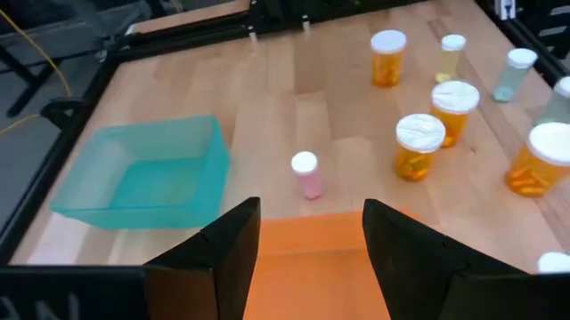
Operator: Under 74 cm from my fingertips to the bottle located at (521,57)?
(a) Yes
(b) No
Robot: a
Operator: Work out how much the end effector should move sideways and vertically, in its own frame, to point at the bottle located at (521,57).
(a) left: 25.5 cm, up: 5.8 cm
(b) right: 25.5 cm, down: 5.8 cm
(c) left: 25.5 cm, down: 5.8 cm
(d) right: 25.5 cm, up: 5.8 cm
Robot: d
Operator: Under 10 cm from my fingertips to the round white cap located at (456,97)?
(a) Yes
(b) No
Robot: b
